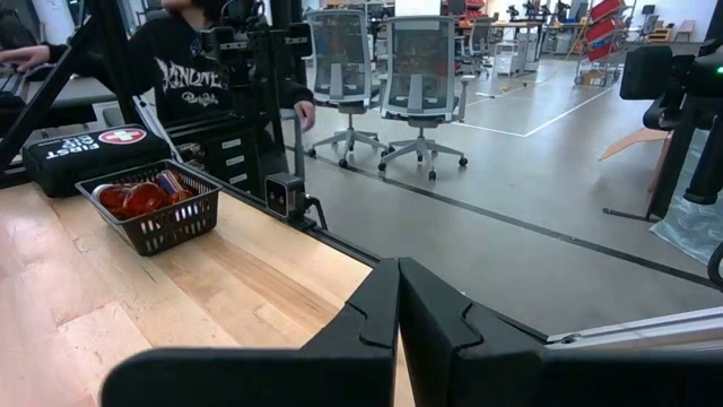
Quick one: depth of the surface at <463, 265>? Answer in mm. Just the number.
1832
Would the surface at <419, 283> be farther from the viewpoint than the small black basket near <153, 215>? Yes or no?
No
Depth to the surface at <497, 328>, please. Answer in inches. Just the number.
2.5
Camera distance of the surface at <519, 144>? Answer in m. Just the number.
3.364
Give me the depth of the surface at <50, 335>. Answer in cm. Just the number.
29.4
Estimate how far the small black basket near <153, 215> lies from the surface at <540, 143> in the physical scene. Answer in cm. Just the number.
358.7
